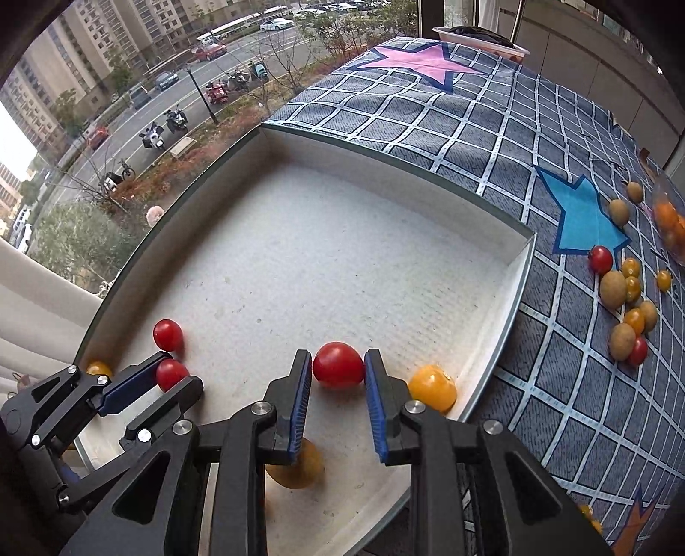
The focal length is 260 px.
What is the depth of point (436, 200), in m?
0.143
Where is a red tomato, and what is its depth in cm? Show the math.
Pixel: (338, 365)
Endpoints: (338, 341), (338, 388)
Size in pixels = 388 − 341 = 47 px
Physical size ≈ 2.2 cm
Depth = focal length × physical size ÷ size in pixels = 260 × 2.2 ÷ 47 = 12.2 cm
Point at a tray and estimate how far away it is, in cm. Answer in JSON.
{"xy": [305, 240], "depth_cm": 16.4}
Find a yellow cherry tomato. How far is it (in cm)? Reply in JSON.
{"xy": [431, 387], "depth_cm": 10.4}
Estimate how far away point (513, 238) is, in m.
0.121
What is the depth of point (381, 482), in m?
0.107
